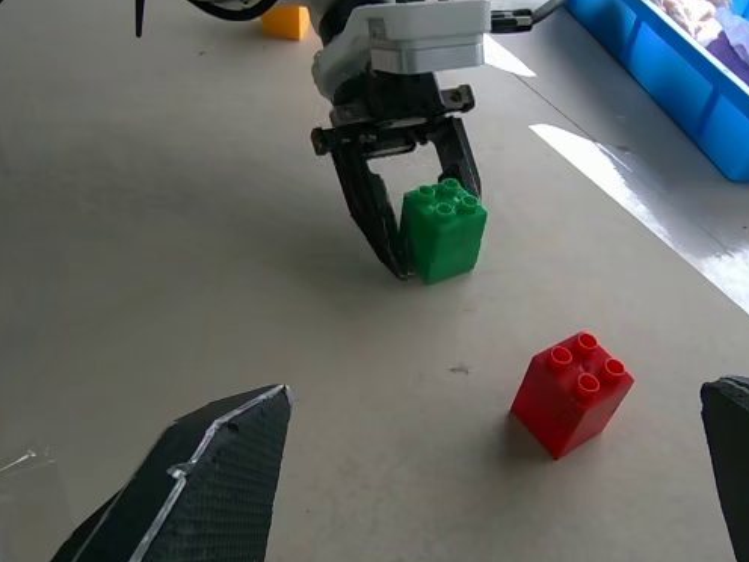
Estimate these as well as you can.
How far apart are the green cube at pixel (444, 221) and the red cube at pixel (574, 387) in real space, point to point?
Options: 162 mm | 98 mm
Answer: 98 mm
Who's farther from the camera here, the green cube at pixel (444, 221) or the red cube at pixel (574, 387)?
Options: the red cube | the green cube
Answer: the green cube
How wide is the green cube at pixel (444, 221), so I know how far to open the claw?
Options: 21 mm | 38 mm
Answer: 38 mm
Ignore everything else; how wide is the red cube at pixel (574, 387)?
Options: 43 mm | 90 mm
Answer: 43 mm
